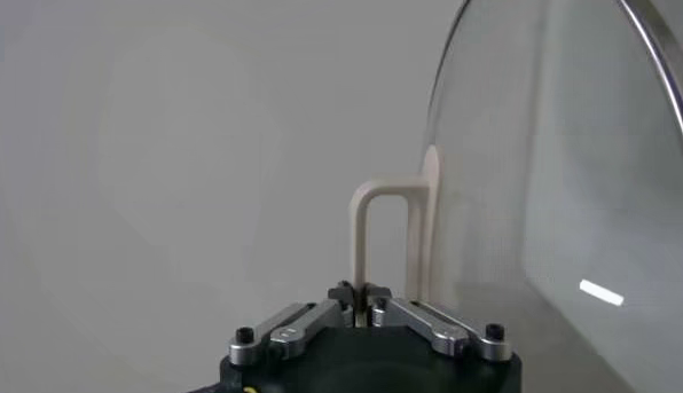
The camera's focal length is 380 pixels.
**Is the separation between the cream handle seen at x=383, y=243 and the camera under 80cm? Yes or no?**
yes

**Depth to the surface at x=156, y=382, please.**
roughly 67.3cm

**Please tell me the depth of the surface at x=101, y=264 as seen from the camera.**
roughly 63.6cm

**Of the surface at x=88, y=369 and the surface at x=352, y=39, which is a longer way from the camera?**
the surface at x=88, y=369

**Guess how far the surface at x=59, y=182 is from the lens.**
roughly 60.6cm

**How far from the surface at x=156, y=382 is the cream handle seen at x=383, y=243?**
roughly 49.1cm

